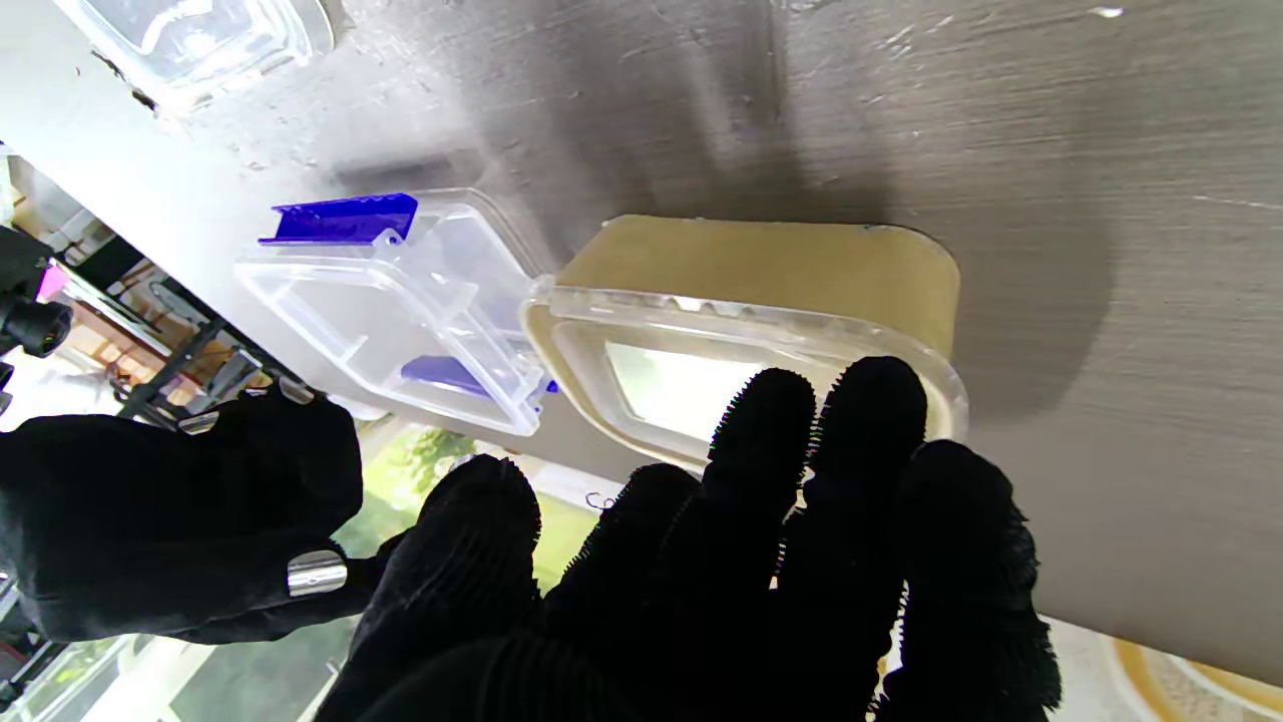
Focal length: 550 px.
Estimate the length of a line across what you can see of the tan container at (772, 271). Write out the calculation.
True size ~ 16.0 cm
Opposite edges: (530, 341), (952, 341)
Size in pixels = 952 - 530 = 422 px
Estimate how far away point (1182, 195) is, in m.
0.13
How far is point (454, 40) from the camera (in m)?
0.20
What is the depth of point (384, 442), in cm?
76.4
